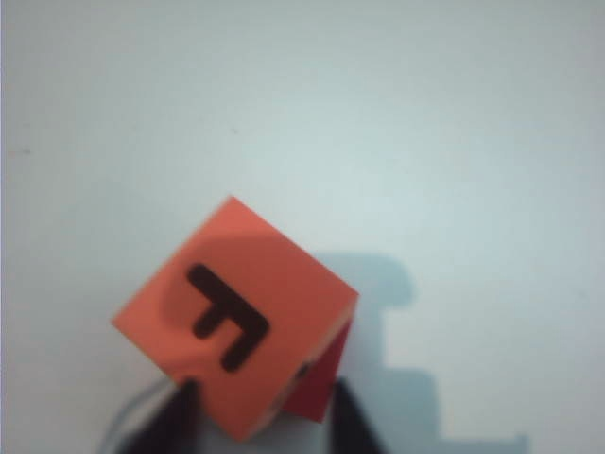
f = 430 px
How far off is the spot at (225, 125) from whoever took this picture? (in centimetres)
25.7 centimetres
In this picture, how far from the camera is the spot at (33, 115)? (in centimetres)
26.9 centimetres
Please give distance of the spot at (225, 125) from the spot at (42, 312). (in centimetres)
14.3 centimetres
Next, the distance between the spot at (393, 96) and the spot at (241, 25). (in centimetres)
11.1 centimetres
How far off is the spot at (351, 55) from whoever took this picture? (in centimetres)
26.7 centimetres
